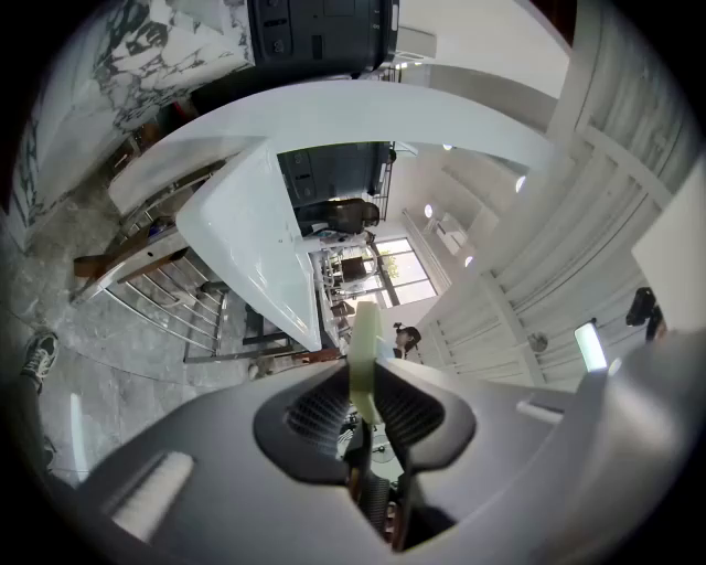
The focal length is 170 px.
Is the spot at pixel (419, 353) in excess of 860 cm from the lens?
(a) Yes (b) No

(b) No

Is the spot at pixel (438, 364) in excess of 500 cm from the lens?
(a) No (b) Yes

(a) No

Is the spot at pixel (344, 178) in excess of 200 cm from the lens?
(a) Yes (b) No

(b) No

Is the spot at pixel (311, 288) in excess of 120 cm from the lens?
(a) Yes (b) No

(b) No

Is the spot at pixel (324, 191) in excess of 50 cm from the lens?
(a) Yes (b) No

(a) Yes

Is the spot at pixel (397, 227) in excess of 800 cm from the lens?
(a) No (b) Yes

(a) No

